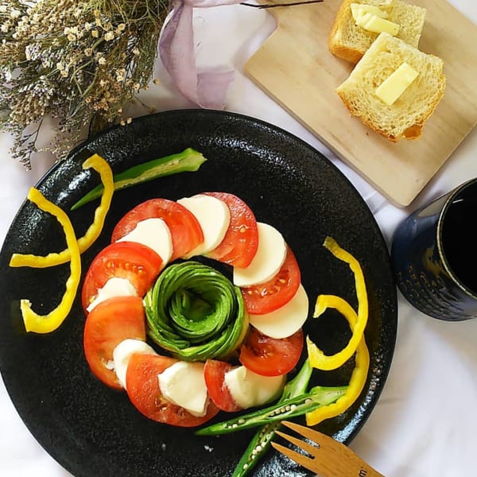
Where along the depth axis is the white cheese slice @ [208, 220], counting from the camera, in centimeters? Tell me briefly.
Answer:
From the viewpoint of this photo, the white cheese slice @ [208, 220] is 67.7 cm away.
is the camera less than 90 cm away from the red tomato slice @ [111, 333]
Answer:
yes
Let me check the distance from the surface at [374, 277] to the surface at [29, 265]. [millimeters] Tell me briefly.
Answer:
The 3D distance between the surface at [374, 277] and the surface at [29, 265] comes to 228 mm.
